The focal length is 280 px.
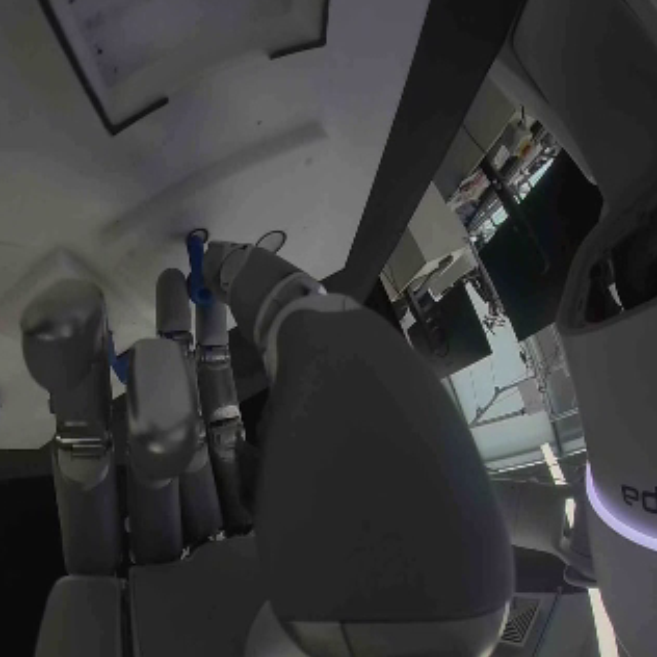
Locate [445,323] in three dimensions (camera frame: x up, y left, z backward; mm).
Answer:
(35, -700, -1621)

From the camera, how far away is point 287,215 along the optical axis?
0.523 ft

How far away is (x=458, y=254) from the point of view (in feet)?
5.356

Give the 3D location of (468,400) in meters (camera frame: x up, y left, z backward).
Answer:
(-0.735, -1.958, -3.623)

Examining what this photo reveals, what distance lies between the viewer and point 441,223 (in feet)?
4.994

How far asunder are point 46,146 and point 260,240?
4.65 inches

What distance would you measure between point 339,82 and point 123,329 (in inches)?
6.45

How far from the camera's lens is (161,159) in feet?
0.290

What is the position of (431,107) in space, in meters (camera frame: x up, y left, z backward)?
(0.112, -0.069, -0.157)

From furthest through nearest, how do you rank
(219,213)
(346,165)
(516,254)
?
(516,254) > (346,165) > (219,213)

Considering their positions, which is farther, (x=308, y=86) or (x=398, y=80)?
(x=398, y=80)

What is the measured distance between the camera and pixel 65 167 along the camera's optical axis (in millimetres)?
62

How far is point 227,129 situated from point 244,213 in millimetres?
40

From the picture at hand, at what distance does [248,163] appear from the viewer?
0.111 metres

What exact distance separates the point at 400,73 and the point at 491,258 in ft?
3.742

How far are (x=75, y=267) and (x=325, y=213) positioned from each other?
0.490ft

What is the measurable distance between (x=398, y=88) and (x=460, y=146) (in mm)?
1017

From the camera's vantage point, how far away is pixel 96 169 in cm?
7.2

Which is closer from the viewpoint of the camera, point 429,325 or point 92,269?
point 92,269

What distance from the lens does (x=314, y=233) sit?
0.652 feet

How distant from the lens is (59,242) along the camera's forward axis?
0.077m

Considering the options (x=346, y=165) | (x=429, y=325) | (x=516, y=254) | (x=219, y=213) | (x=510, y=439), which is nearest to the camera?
(x=219, y=213)

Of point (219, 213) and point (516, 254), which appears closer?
point (219, 213)
